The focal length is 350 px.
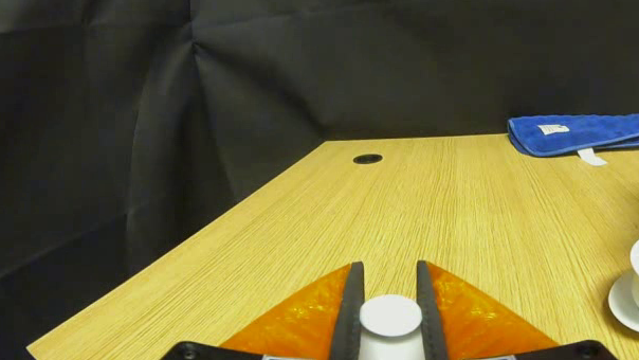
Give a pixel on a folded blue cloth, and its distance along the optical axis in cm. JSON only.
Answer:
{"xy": [598, 133], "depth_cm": 43.6}

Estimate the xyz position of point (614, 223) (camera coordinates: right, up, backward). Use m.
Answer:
(0.310, -0.072, -0.263)

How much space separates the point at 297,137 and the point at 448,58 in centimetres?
38.5

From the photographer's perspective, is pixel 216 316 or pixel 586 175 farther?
pixel 586 175

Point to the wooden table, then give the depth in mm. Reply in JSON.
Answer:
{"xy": [450, 205], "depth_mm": 407}

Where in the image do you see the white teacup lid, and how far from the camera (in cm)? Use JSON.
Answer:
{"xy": [389, 349], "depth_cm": 10.0}

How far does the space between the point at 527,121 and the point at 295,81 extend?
0.500 meters

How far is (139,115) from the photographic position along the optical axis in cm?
55.8

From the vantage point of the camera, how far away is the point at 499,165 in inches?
19.37

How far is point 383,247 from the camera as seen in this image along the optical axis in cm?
34.7

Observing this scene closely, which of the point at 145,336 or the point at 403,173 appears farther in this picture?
the point at 403,173

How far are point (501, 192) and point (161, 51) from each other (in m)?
0.661

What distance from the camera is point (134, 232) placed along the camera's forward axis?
0.563 meters

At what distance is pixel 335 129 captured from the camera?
74.8 centimetres

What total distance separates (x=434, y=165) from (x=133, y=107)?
551 mm

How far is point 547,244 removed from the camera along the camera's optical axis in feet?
0.915

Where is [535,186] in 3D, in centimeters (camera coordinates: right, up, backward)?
(29.5, -2.1, -40.0)

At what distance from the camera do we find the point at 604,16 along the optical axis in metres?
0.389

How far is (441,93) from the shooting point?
0.625m

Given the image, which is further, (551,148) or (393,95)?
(393,95)
